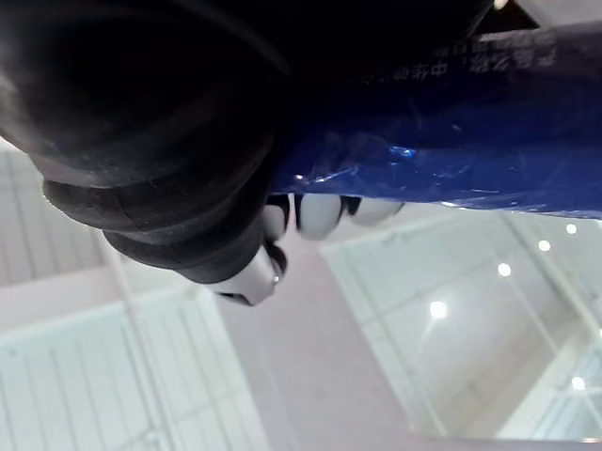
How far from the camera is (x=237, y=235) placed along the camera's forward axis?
0.078 metres

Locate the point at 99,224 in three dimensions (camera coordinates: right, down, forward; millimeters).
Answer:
(-47, -3, 69)

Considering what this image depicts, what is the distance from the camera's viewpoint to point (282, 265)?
0.444ft

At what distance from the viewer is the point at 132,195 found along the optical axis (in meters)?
0.060

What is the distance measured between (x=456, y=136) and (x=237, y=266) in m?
0.074

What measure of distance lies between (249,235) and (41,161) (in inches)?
1.92

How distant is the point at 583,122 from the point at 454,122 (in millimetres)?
17

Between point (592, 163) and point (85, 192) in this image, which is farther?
point (85, 192)

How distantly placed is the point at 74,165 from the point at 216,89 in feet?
0.098

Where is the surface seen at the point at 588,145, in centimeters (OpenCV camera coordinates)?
(4.3, -1.3, 4.0)

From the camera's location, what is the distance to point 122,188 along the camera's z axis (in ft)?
0.198

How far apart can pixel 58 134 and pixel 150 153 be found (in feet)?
0.045

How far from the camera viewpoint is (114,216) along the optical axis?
64mm

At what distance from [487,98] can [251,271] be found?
87 mm

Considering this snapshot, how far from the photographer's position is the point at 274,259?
0.414 ft

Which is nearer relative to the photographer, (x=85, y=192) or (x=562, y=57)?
(x=562, y=57)

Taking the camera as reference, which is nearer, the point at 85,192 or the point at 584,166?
the point at 584,166

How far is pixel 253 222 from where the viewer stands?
79mm

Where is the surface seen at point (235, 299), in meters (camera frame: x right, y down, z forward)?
(-0.025, 0.027, 0.122)

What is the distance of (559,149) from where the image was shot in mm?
42

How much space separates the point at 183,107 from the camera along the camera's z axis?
50 mm
